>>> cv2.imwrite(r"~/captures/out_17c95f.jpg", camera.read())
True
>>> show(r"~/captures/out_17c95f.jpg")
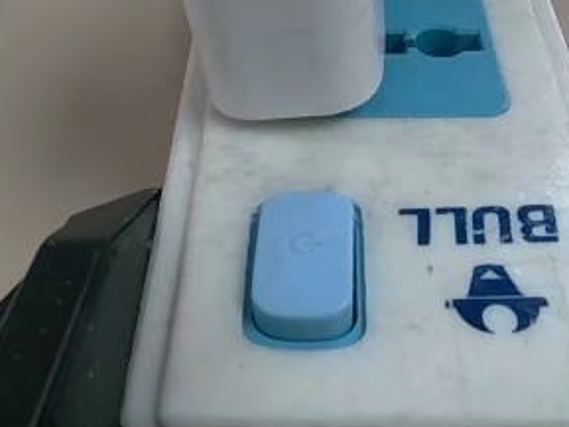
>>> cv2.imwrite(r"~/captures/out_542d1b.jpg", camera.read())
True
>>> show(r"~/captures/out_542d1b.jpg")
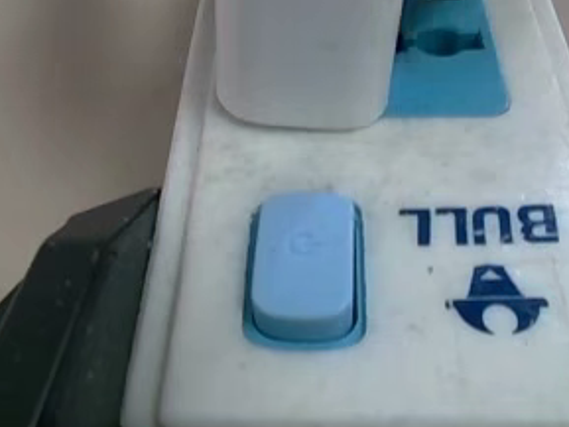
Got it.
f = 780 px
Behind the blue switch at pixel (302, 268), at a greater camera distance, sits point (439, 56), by 0.03 m.
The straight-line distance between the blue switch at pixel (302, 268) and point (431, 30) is 0.05 m.
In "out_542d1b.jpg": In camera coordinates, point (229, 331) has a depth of 0.08 m.
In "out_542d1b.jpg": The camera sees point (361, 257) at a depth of 0.09 m.
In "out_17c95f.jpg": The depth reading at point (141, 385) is 0.08 m.
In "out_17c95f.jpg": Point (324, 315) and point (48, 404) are 0.03 m apart.
